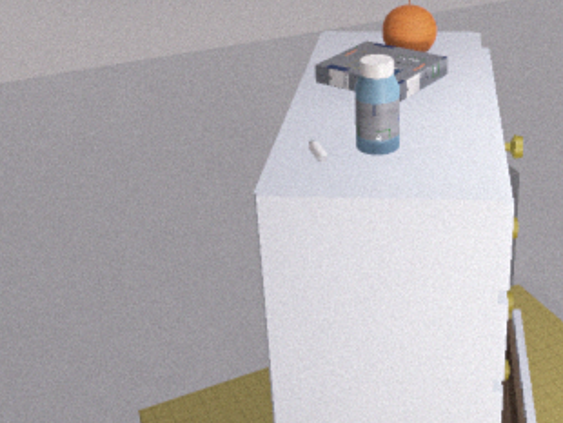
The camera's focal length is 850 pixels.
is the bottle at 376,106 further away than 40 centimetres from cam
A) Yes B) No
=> A) Yes
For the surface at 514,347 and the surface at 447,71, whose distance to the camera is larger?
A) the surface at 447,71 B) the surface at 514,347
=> B) the surface at 514,347
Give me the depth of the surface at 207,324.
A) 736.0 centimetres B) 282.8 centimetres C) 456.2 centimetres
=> B) 282.8 centimetres
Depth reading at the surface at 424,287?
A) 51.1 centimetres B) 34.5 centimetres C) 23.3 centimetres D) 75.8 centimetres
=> D) 75.8 centimetres
